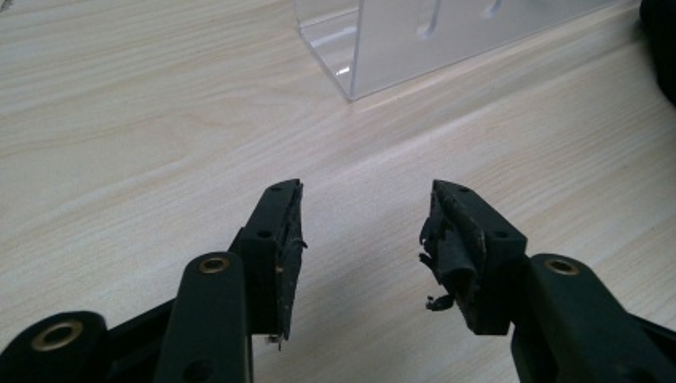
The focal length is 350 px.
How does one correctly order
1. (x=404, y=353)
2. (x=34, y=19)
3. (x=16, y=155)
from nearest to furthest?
(x=404, y=353)
(x=16, y=155)
(x=34, y=19)

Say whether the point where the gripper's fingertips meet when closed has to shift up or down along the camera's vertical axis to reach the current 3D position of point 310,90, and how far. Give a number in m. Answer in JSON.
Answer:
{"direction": "up", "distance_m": 0.064}

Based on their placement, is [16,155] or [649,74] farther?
[649,74]

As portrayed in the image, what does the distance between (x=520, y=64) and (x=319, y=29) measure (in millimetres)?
127

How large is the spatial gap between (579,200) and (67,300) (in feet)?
0.745

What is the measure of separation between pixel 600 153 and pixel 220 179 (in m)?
0.196

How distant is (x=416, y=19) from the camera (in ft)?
0.516

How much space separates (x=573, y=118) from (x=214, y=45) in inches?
8.39

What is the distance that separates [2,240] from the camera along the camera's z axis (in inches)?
5.53

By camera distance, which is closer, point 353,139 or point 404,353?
point 404,353

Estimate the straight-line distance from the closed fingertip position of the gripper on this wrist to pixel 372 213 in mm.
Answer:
45

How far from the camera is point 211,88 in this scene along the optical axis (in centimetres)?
19.1

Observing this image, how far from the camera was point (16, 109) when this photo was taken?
6.81 inches

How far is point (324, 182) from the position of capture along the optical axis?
165 millimetres

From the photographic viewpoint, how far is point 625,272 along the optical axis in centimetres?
15.2

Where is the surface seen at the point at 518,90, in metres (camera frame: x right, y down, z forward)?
(0.106, -0.060, 0.202)

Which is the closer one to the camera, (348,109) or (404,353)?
(404,353)

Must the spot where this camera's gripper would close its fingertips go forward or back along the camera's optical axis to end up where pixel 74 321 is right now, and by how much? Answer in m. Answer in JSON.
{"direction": "back", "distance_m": 0.057}

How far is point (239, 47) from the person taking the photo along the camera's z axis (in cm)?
20.8

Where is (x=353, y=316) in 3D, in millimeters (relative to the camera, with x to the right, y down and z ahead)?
(6, 49, 135)

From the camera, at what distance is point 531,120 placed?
19.2 centimetres

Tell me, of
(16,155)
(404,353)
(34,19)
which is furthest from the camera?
(34,19)

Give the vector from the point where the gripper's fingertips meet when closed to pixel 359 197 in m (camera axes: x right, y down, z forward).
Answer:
(0.000, -0.005, 0.048)

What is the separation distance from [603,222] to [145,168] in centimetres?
21.7

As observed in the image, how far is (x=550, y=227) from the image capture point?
6.28 inches

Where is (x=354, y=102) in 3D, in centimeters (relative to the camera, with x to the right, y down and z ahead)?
(0.9, -4.9, 19.0)

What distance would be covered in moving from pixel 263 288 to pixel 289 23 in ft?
0.638
